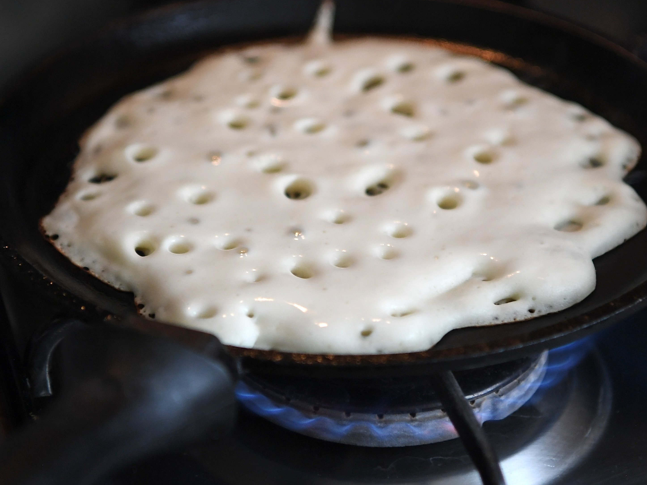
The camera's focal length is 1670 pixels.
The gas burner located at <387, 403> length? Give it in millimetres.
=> 85 millimeters
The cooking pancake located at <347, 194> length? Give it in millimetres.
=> 177 millimeters
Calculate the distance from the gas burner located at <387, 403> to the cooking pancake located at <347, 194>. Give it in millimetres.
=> 70 millimeters
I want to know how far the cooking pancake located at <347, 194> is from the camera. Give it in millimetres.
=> 513 millimeters
